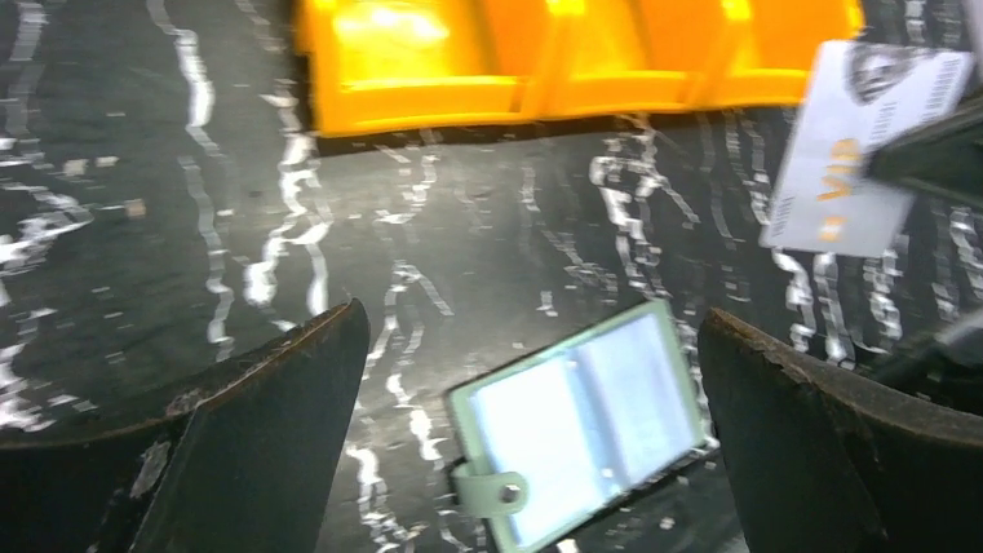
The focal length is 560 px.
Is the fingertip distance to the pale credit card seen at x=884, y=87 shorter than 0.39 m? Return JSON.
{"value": true}
